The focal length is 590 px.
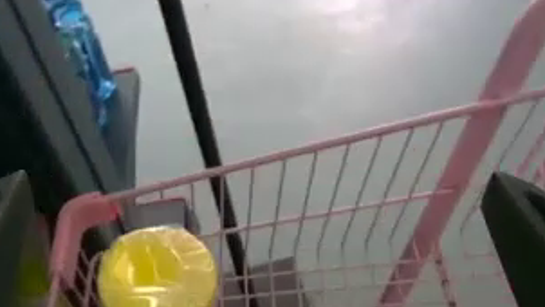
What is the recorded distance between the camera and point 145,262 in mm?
372

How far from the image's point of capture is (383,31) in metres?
1.90

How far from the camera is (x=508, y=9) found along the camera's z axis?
1.91m

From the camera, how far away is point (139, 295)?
35.8cm

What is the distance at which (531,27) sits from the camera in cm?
46.9

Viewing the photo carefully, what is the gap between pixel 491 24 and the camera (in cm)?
187.4

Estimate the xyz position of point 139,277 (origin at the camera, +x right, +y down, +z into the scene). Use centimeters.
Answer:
(-8.5, 7.9, 36.5)

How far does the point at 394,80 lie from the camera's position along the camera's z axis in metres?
1.73

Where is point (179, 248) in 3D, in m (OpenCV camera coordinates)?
(-0.062, 0.063, 0.384)

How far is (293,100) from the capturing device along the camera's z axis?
1.71 metres

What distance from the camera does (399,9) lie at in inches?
77.57
